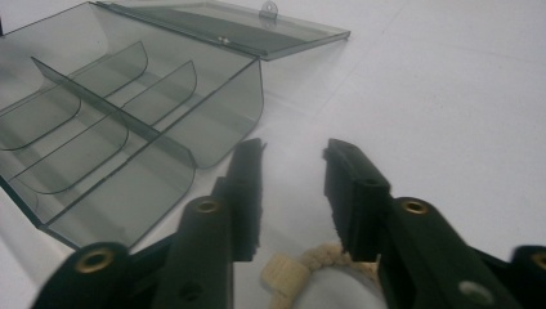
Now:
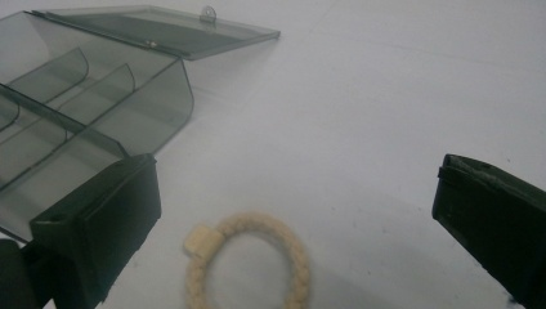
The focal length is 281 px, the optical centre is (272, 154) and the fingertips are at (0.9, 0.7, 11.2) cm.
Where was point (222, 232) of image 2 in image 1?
[307, 265]
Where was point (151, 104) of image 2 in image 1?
[221, 109]
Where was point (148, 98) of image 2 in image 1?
[220, 102]
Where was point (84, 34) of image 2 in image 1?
[147, 27]
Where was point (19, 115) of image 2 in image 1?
[80, 109]
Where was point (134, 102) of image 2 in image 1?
[206, 106]
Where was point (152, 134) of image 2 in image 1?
[220, 141]
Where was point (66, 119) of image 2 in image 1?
[134, 120]
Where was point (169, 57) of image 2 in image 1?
[245, 56]
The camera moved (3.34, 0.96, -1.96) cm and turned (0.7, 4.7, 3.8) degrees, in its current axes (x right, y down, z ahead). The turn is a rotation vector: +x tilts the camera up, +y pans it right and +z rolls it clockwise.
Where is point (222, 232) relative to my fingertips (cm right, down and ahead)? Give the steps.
Same point in image 1: (307, 265)
Lens distortion: small
Corrected for the turn = (307, 265) rotated by (-0.7, -4.7, -3.8) degrees = (291, 266)
Shift in x = 291 - 222 = 69 px
Pixels from centre = 291 - 272 = 19 px
Depth = (focal length * move right - pixels from centre * move ahead) / shift = (281 * 3.34 - 19 * (-1.96)) / 69 = (938.54 - (-37.24)) / 69 = 975.78 / 69 = 14.1 cm
Right of the camera = (x - centre x) * depth / focal length = (222 - 272) * 14.1 / 281 = -2.5 cm
Down from the camera = (y - centre y) * depth / focal length = (232 - 154) * 14.1 / 281 = 3.9 cm
Offset = (right, down, depth) - fingertips = (-2.5, 3.9, 14.1) - (0.9, 0.7, 11.2) = (-3.4, 3.2, 2.9) cm
Would closing now pinch that exact spot? no
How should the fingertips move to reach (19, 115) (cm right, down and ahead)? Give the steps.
Same point in image 1: (80, 109)
Lens distortion: small
Corrected for the turn = (80, 109) rotated by (-0.7, -4.7, -3.8) degrees = (42, 124)
Shift in x = 42 - 19 = 23 px
Pixels from centre = 42 - 272 = -230 px
Depth = (focal length * move right - pixels from centre * move ahead) / shift = (281 * 3.34 - (-230) * (-1.96)) / 23 = (938.54 - 450.8) / 23 = 487.74 / 23 = 21.2 cm
Right of the camera: about -19.3 cm
Down from the camera: about -3.0 cm
Offset = (right, down, depth) - fingertips = (-19.3, -3.0, 21.2) - (0.9, 0.7, 11.2) = (-20.2, -3.7, 10.0) cm
Would closing now pinch that exact spot? no
